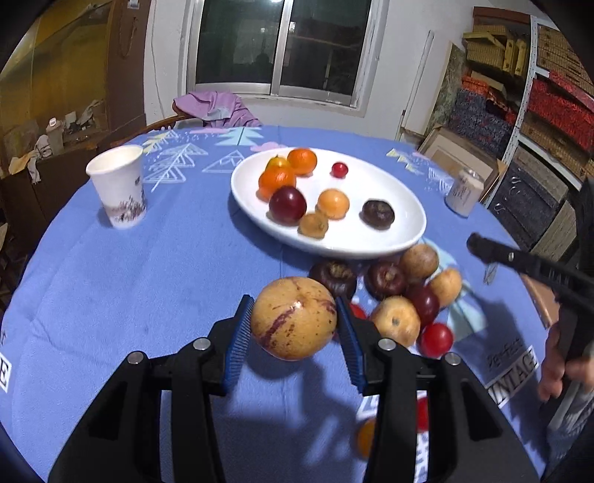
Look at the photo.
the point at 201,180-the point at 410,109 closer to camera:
The point at 201,180
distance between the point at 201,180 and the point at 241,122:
29.0 inches
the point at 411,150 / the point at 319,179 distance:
17.9 inches
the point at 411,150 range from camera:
23.7 inches
